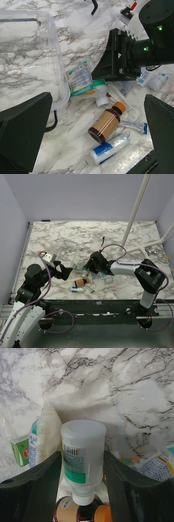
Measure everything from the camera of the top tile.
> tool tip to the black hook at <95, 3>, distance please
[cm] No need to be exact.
It measures 43 centimeters.
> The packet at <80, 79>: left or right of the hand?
Left, as far as I can tell.
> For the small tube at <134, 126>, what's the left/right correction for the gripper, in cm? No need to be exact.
Approximately 8 centimeters to the right.
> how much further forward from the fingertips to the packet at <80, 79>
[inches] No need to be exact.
Looks like 6 inches.
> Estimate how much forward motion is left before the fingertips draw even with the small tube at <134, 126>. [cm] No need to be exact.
Approx. 8 centimeters.
